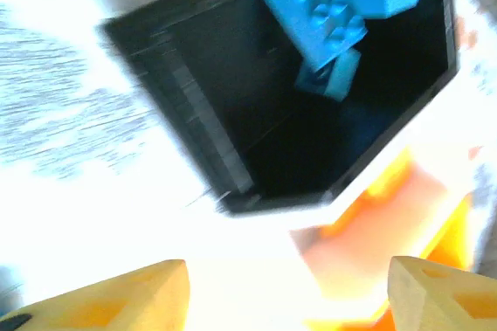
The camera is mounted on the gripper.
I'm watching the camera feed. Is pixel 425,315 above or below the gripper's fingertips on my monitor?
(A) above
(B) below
B
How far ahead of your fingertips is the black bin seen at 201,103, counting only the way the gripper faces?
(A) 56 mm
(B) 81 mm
B
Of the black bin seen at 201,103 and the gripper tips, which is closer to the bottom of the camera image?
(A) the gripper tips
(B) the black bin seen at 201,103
A
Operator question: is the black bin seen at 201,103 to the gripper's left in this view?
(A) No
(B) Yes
B
